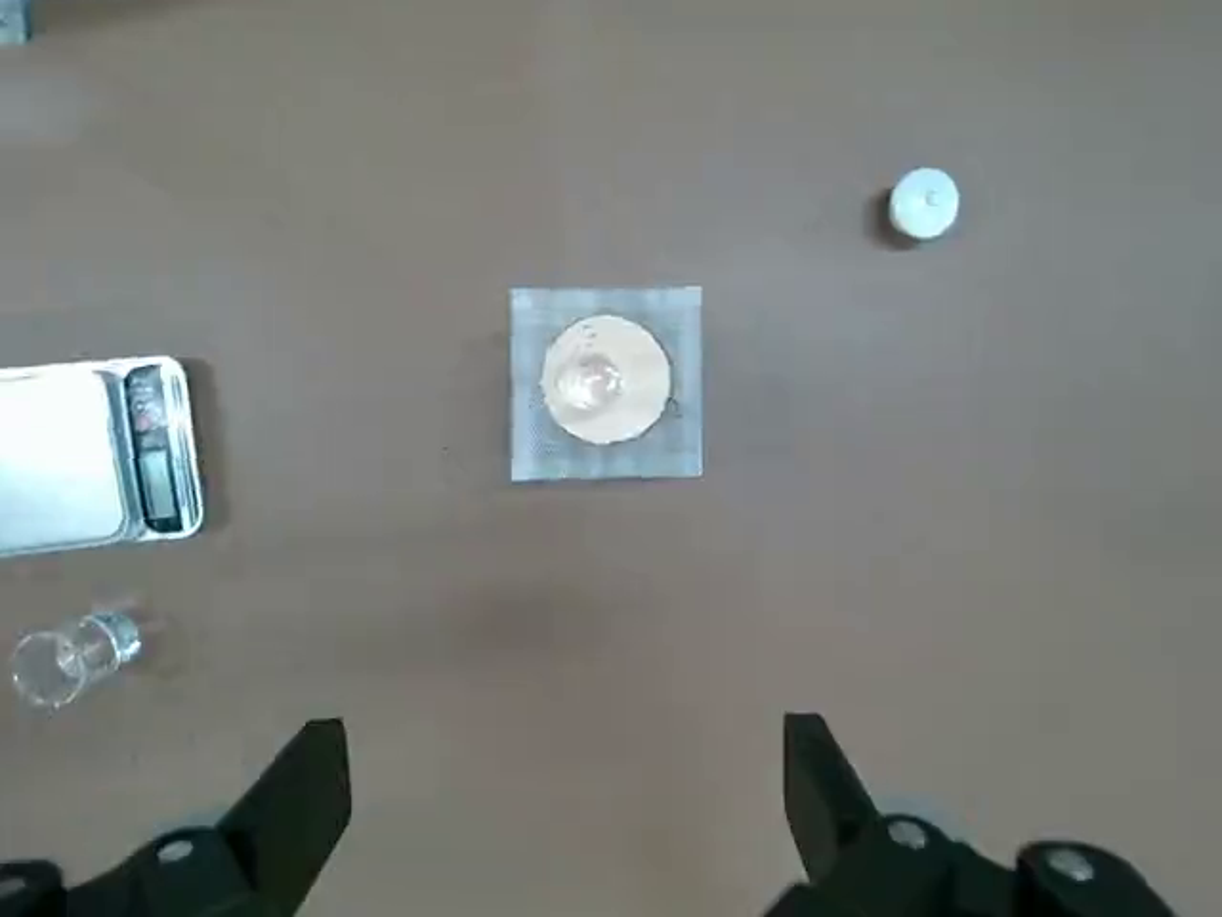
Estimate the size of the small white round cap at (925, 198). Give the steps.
Physical span ≈ 5.2 cm
Edges: (925, 169), (925, 239)
Span in the image = 239 - 169 = 70 px
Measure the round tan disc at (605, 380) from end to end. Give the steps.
Physical span ≈ 8.4 cm
Edges: (560, 335), (650, 425)
Span in the image = √((650 - 560)² + (425 - 335)²) = 127 px
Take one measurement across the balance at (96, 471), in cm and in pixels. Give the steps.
Physical span ≈ 14.8 cm
Edges: (86, 361), (103, 544)
Span in the image = √((103 - 86)² + (544 - 361)²) = 184 px
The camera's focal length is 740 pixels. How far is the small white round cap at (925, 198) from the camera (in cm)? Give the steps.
Depth = focal length · physical span / span in the image = 740 · 5.2 / 70 = 55.0 cm
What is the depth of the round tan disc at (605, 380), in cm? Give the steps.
Depth = focal length · physical span / span in the image = 740 · 8.4 / 127 = 48.9 cm
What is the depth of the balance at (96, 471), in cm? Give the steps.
Depth = focal length · physical span / span in the image = 740 · 14.8 / 184 = 59.5 cm
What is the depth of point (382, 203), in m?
0.60
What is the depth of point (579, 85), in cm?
59.2
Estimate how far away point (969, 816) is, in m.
0.63
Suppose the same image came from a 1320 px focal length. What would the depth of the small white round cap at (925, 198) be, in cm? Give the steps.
Depth = focal length · physical span / span in the image = 1320 · 5.2 / 70 = 98.1 cm
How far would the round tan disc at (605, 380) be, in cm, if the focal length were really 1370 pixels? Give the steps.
Depth = focal length · physical span / span in the image = 1370 · 8.4 / 127 = 90.6 cm
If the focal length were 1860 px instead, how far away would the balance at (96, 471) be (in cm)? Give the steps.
Depth = focal length · physical span / span in the image = 1860 · 14.8 / 184 = 149.6 cm
